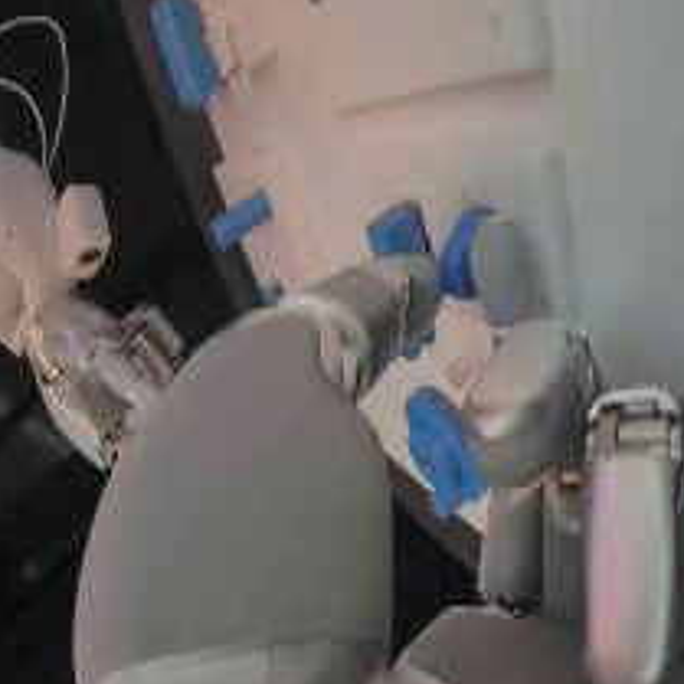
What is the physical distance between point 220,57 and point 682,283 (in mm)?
236

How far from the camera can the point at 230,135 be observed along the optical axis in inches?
12.40

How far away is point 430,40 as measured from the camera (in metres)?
0.123

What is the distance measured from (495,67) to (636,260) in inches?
2.34

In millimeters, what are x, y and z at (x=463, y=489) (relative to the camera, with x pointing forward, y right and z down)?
(220, 61, 62)

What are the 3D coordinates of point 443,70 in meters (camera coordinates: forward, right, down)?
(0.123, 0.028, -0.067)

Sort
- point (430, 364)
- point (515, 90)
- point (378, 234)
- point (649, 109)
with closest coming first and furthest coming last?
point (649, 109) < point (515, 90) < point (378, 234) < point (430, 364)

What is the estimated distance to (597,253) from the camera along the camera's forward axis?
114 mm

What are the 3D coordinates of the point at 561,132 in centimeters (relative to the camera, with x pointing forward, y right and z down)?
(10.7, 5.8, -4.8)

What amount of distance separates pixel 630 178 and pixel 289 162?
7.48 inches

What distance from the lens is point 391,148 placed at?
168 millimetres

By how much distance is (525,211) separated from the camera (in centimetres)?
12.7

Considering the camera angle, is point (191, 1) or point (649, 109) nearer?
point (649, 109)

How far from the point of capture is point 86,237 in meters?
0.312

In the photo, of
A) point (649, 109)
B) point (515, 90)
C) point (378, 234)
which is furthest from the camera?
point (378, 234)

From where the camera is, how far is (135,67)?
1.696 feet

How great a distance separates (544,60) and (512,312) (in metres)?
0.062

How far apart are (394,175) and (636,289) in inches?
3.95

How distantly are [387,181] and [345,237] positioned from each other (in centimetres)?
5.5

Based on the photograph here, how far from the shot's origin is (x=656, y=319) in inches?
4.17

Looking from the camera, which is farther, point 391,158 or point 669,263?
point 391,158

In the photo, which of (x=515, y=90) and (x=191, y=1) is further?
(x=191, y=1)

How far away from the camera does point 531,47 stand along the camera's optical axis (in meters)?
0.098
